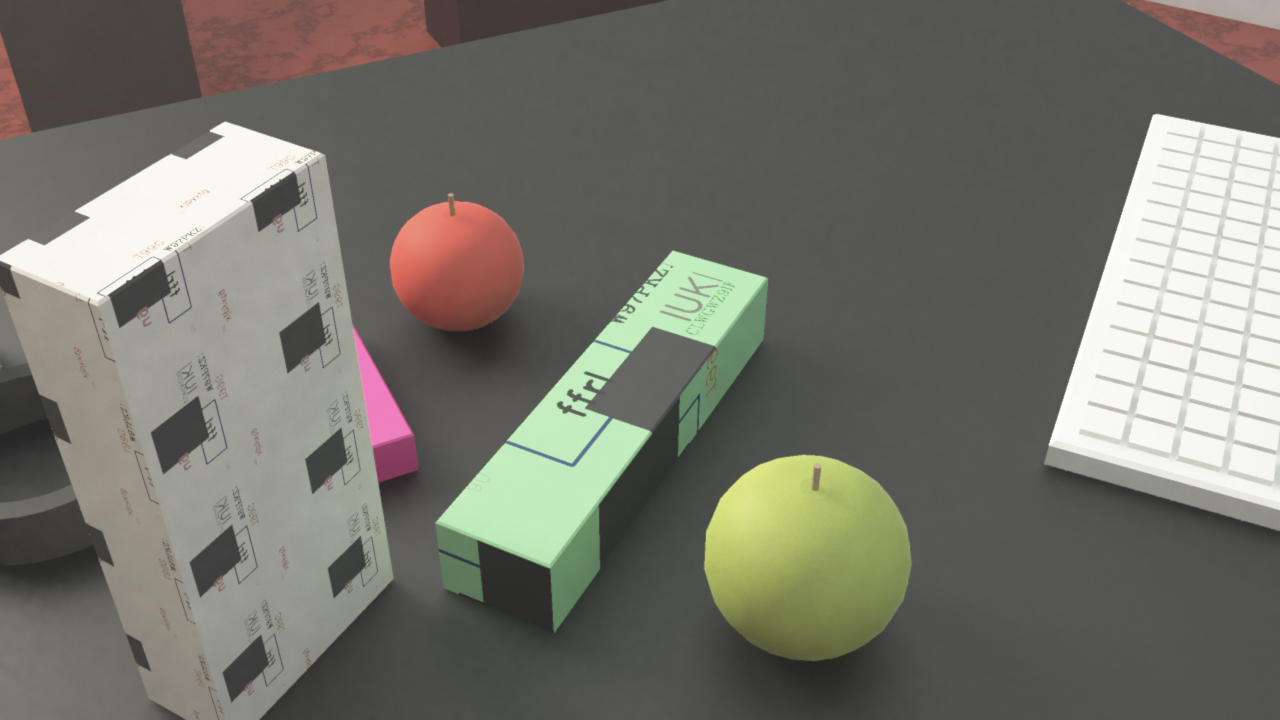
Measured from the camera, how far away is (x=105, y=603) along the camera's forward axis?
485 millimetres

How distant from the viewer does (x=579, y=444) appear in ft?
1.642

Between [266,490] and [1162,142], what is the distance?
529 mm

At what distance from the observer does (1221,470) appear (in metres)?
0.522

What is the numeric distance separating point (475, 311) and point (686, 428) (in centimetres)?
11.2

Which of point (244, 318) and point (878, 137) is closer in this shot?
point (244, 318)

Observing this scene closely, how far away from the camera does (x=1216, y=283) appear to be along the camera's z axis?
2.019ft

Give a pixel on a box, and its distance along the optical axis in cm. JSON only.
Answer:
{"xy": [601, 442], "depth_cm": 50.1}

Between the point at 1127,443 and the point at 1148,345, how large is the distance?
0.069 m

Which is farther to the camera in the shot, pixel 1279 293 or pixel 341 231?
pixel 341 231

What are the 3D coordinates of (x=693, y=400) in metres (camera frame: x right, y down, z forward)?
(0.022, 0.016, 0.541)

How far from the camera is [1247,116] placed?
77.5 cm

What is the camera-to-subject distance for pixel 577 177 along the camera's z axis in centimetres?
71.8

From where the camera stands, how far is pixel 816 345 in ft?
1.986

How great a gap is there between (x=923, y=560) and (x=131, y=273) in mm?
304

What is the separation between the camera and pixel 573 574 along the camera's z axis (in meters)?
0.475

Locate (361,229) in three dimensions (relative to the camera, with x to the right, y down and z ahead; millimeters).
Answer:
(-141, -66, 677)

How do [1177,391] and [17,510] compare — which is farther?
[1177,391]
